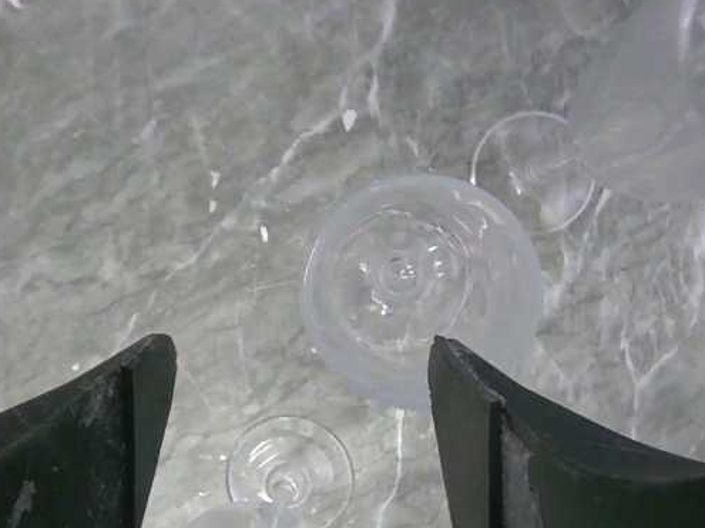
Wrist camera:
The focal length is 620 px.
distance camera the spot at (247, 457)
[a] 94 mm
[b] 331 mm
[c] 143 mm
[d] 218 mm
[b]
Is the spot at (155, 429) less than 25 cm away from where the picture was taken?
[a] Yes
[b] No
[a]
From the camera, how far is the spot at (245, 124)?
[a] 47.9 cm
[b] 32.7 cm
[b]
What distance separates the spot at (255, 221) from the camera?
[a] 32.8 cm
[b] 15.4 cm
[a]
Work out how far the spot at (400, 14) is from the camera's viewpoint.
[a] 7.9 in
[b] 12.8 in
[b]
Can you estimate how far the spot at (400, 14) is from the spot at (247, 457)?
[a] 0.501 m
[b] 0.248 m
[b]
